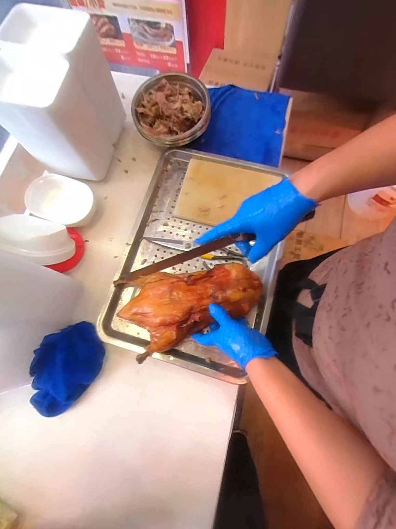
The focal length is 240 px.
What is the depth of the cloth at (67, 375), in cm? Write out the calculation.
Opposite edges: (95, 327), (30, 403)
True span: about 19.9 cm
Span in pixels = sqrt((95 - 30)^2 + (403 - 327)^2) = 100 px
Depth = focal length * true span / span in pixels = 240 * 19.9 / 100 = 47.8 cm
